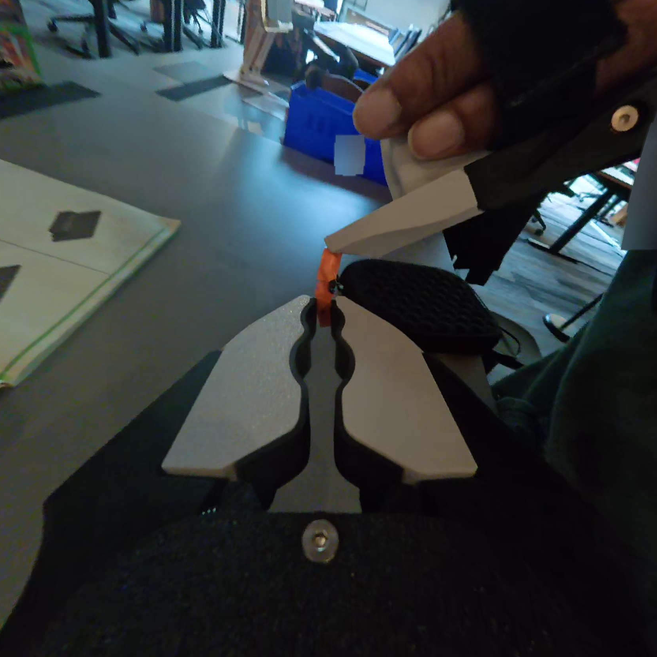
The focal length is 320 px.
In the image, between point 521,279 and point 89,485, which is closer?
point 89,485

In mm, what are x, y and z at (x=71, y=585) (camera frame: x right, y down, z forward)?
(-38, 38, 48)

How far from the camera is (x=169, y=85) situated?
2.311ft

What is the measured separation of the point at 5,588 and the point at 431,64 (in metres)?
0.24

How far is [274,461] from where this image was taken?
2.68 inches

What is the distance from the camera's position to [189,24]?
3.68 meters

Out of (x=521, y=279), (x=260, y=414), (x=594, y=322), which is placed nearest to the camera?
(x=260, y=414)

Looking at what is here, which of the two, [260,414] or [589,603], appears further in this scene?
[260,414]

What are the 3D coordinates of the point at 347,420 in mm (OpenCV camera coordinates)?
(4, 21, 74)

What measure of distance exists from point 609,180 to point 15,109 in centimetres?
330.3

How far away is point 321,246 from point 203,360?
31.4cm

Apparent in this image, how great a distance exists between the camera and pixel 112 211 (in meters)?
0.29

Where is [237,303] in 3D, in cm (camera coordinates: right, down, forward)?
(-7.9, -2.2, 27.5)

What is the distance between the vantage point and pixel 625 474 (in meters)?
0.18

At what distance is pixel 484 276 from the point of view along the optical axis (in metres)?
1.13

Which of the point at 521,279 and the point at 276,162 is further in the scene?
the point at 521,279

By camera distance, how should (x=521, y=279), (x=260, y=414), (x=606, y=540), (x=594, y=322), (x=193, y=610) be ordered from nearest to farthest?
(x=193, y=610), (x=260, y=414), (x=606, y=540), (x=594, y=322), (x=521, y=279)

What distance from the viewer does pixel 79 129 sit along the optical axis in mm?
377

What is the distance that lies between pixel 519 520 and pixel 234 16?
235.99 inches

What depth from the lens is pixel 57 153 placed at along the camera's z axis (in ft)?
1.08

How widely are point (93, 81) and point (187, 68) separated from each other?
1.547 ft

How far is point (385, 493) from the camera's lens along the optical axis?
0.07 meters

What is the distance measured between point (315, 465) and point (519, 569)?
0.17 meters
